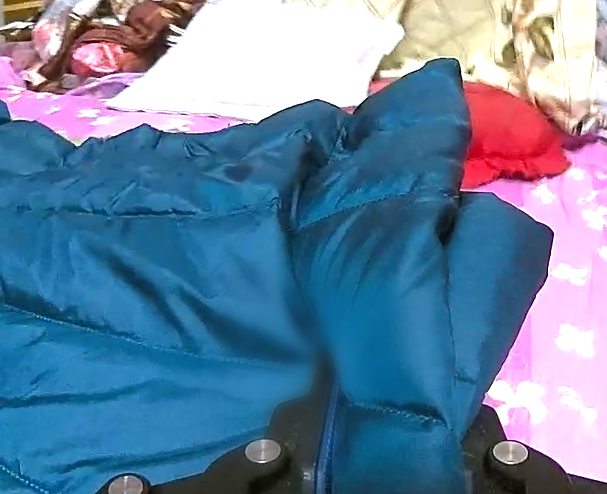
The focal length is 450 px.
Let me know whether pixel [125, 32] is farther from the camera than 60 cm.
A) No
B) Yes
B) Yes
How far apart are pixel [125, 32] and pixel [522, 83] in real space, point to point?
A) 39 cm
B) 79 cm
B) 79 cm
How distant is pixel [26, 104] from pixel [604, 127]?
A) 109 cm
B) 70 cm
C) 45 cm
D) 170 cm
A) 109 cm
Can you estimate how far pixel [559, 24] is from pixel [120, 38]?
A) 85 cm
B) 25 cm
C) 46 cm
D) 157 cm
A) 85 cm
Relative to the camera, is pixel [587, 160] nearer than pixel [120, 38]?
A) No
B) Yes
B) Yes
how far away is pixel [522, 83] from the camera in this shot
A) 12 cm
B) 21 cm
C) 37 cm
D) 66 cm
D) 66 cm
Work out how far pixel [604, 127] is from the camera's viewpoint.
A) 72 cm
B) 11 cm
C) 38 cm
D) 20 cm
A) 72 cm
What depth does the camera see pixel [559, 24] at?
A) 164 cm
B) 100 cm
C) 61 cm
C) 61 cm
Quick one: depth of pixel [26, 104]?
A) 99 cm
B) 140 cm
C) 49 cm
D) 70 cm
D) 70 cm
